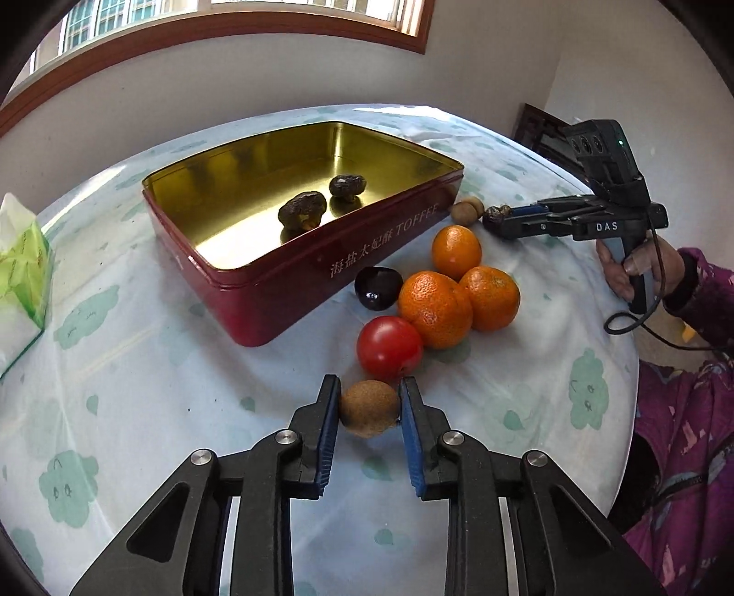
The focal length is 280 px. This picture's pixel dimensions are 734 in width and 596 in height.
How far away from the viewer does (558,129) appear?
148.6 cm

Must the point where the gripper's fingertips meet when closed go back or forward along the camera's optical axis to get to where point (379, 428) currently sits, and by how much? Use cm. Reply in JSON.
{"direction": "back", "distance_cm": 2.4}

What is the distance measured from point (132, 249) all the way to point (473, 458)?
26.7 cm

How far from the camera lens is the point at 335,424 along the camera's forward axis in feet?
0.326

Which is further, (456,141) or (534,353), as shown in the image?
(456,141)

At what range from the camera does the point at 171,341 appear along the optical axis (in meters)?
0.129

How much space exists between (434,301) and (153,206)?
178 mm

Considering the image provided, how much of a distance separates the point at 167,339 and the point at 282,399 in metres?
0.078

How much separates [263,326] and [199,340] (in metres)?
0.041

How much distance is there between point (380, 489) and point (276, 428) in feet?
0.170

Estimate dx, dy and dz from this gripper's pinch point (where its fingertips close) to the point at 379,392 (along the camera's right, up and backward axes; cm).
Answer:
(0.5, 0.2, 2.1)

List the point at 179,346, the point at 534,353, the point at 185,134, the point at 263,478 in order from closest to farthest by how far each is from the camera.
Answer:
the point at 263,478 → the point at 179,346 → the point at 534,353 → the point at 185,134

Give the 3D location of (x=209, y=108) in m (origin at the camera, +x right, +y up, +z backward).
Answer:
(-0.365, 0.465, -0.447)

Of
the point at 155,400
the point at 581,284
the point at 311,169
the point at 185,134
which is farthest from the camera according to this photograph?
the point at 185,134

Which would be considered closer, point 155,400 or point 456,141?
point 155,400

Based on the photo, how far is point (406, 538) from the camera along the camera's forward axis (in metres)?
0.087

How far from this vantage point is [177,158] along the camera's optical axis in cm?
30.3

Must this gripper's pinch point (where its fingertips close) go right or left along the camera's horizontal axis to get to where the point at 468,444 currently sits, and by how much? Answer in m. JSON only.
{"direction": "right", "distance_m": 0.031}

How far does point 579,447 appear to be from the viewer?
0.117 m

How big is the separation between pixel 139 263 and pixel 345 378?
0.182 metres

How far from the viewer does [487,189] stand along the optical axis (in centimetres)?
31.7

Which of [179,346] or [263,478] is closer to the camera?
[263,478]

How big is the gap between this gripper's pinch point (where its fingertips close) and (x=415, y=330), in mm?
34

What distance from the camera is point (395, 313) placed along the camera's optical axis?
0.159 meters

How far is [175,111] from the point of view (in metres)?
0.388

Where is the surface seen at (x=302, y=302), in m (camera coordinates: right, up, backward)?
(-0.035, 0.004, -0.145)

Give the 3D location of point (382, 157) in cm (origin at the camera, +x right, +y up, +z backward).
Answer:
(1.5, 17.1, -28.3)
